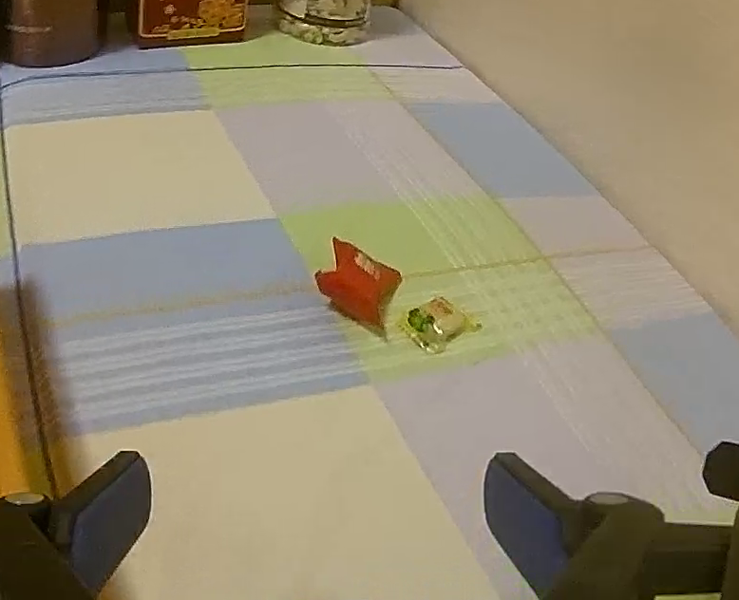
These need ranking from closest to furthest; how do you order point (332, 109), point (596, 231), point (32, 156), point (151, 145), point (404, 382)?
point (404, 382) < point (32, 156) < point (151, 145) < point (596, 231) < point (332, 109)

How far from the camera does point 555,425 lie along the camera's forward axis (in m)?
0.39

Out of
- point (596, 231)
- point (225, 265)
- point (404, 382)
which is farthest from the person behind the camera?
point (596, 231)

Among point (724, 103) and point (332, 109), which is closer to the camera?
point (724, 103)

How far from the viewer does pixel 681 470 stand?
0.39 m

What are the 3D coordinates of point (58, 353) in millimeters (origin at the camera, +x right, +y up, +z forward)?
(-164, -29, 350)

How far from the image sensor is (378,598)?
0.29 m

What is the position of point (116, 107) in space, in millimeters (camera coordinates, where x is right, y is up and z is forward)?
(-203, 156, 533)

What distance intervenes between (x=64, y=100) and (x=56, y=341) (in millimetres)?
266

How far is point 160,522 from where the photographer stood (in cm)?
29.7

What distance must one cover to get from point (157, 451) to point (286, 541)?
0.08 m

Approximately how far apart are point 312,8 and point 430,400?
0.45 m

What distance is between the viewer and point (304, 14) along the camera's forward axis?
0.67 m

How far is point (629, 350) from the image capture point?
454 millimetres

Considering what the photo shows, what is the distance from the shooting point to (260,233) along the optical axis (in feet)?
1.50

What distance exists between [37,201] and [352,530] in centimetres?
29.7

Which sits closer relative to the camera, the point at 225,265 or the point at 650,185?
the point at 225,265

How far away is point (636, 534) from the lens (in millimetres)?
89

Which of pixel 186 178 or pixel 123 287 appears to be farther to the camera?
pixel 186 178

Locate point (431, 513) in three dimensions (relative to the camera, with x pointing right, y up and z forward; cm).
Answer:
(3.1, -10.3, 33.2)

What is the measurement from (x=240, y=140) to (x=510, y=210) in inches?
8.45

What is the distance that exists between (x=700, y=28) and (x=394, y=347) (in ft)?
1.12

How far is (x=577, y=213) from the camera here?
0.56 meters
